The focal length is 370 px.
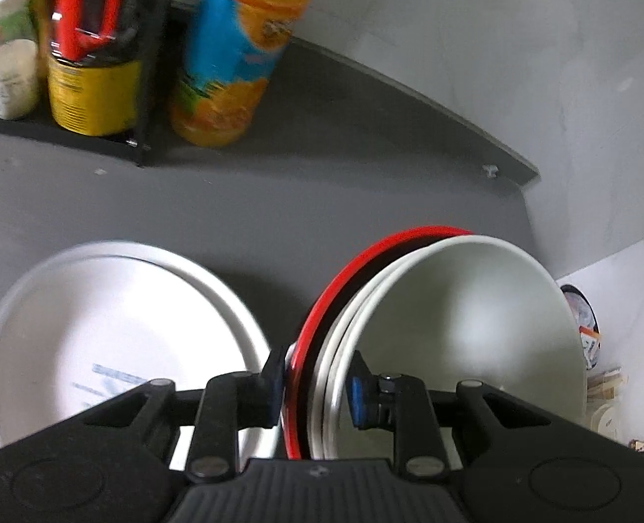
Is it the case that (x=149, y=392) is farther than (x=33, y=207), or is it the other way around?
(x=33, y=207)

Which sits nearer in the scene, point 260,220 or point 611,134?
point 260,220

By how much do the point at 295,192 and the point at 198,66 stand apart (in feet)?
0.527

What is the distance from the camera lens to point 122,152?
280mm

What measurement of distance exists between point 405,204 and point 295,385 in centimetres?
33.9

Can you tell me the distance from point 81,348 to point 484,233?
502 millimetres

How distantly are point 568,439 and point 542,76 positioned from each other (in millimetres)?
531

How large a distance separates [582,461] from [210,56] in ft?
0.994

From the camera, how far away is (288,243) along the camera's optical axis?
1.108ft

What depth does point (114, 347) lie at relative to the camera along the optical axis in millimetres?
229

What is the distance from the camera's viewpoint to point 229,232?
0.315 meters

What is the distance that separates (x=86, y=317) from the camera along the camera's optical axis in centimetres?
22.5

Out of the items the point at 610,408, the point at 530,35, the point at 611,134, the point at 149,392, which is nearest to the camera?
the point at 149,392

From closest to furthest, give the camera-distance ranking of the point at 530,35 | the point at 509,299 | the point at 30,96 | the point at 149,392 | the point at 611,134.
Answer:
the point at 149,392 → the point at 509,299 → the point at 30,96 → the point at 530,35 → the point at 611,134

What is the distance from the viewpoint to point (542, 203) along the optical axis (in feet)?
2.222

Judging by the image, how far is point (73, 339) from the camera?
0.216 metres

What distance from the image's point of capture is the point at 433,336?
0.187 metres

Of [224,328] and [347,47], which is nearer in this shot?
[224,328]

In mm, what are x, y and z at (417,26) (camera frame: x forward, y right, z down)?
(373, 117, -289)

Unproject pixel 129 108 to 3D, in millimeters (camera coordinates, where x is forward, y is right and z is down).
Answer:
(255, -160, -128)

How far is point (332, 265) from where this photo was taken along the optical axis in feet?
1.152

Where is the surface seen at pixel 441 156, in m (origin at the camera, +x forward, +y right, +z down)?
(0.516, 0.180, -0.158)

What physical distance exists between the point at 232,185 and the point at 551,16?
0.444 meters
